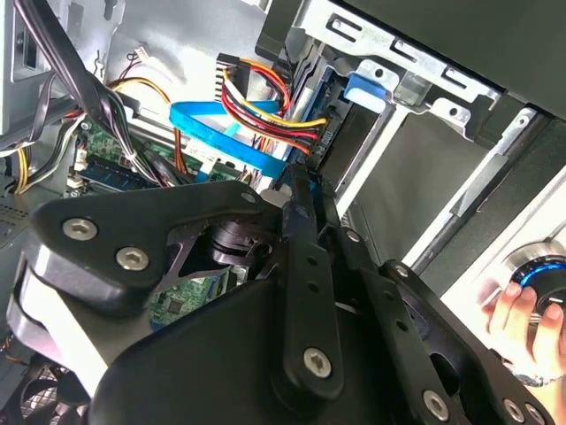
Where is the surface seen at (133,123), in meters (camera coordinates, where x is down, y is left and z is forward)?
(-0.076, 0.129, 0.306)

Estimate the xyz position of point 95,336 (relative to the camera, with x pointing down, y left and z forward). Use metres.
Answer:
(0.023, 0.034, 0.063)

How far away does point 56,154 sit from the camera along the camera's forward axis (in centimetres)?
30.8

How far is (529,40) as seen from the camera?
0.384 feet

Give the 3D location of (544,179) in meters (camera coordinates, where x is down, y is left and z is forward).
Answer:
(-0.013, -0.107, 0.142)

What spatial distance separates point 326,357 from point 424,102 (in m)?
0.121

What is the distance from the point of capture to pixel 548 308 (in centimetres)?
33.1

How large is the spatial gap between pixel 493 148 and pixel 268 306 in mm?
119

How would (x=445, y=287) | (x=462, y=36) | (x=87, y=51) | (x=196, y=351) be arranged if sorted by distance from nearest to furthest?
(x=196, y=351), (x=462, y=36), (x=445, y=287), (x=87, y=51)

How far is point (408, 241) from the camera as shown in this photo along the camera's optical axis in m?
0.223

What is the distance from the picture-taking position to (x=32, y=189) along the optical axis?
331 mm

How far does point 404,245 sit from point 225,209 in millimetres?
157

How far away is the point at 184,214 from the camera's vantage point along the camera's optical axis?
0.296 feet

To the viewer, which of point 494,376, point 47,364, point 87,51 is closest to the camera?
point 494,376

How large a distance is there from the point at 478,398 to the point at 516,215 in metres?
0.099

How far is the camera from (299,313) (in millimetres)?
73

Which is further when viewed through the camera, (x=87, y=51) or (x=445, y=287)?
(x=87, y=51)

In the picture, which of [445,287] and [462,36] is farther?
[445,287]

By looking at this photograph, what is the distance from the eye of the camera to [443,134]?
21.7 cm

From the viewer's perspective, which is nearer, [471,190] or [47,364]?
[471,190]

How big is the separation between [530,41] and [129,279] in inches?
5.60

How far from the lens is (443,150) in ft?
0.691

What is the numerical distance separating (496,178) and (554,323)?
0.283 meters
